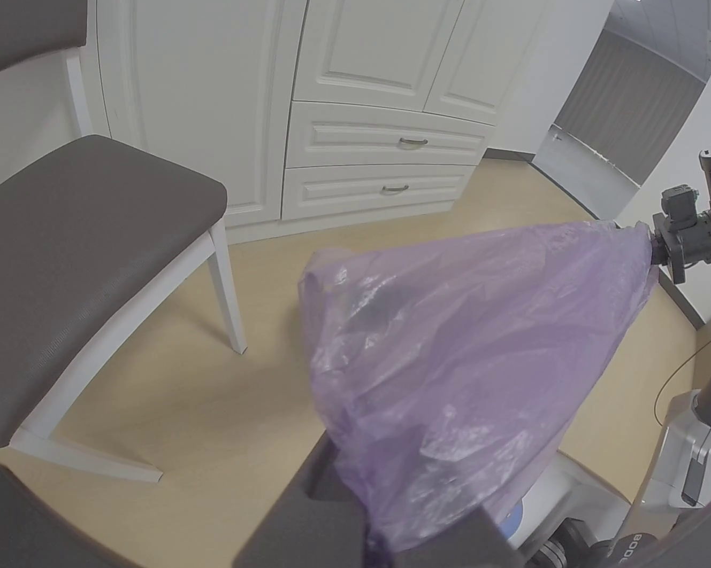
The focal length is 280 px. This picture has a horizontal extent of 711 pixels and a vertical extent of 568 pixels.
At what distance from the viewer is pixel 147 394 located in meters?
0.51

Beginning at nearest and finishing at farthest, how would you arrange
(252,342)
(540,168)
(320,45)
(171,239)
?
(171,239) → (320,45) → (252,342) → (540,168)

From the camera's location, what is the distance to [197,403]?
53.6 centimetres

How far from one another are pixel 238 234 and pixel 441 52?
782mm

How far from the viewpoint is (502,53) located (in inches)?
24.33

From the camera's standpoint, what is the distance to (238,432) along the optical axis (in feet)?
1.72

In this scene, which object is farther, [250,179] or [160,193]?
[250,179]

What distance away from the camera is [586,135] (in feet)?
12.50

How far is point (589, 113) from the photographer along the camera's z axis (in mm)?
3685

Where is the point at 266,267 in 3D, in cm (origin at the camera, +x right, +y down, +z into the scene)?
(-26.5, -4.6, 80.4)

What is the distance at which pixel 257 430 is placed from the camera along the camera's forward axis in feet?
1.76

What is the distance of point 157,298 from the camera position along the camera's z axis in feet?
0.94

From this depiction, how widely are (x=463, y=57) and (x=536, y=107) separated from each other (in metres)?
1.67

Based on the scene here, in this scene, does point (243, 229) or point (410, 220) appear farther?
point (410, 220)

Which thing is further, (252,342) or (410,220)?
(410,220)

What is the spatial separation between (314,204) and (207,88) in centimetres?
45.4

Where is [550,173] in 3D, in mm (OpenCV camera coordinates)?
(1894, -1038, 2168)

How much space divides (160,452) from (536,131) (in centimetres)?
290.6

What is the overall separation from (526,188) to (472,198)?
2.459ft

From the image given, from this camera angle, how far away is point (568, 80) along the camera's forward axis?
4.897 feet

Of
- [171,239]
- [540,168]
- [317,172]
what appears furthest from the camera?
[540,168]

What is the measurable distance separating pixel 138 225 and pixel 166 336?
0.46 metres

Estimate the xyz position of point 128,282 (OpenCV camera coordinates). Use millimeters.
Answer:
(-210, 4, 218)
